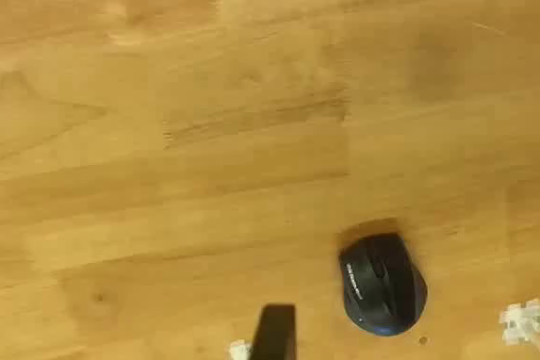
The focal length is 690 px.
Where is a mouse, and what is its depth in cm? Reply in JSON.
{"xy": [382, 285], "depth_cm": 56.7}
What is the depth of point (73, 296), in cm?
53.3
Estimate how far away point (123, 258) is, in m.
0.526
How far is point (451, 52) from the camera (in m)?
0.508
